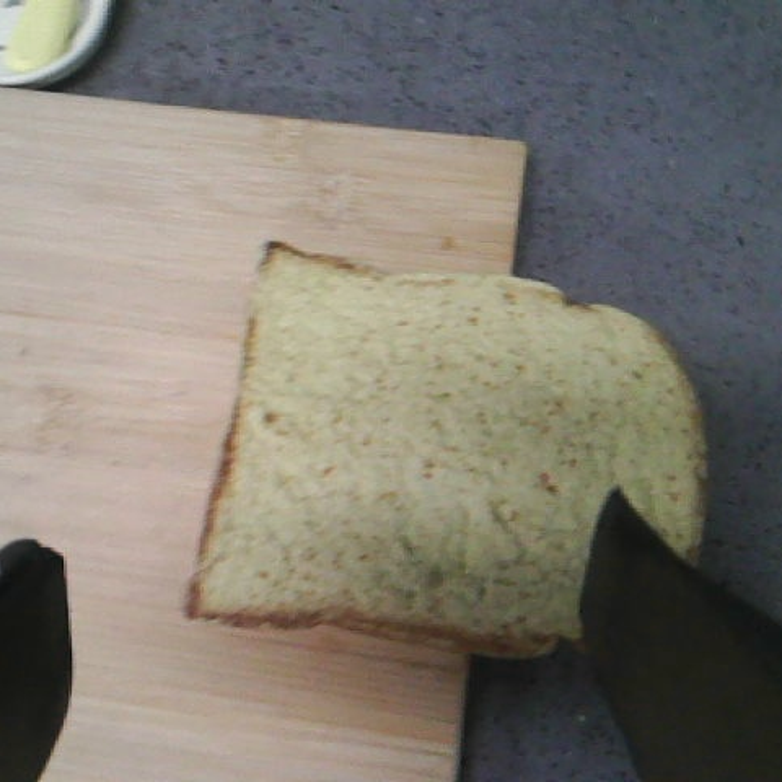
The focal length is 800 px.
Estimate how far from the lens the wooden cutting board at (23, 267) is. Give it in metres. It's 0.285 metres away.
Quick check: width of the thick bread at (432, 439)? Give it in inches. 5.5 inches, roughly.
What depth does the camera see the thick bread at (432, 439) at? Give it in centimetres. 24.6 centimetres or so.
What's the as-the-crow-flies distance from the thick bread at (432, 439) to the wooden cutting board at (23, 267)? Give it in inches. I get 6.1 inches.
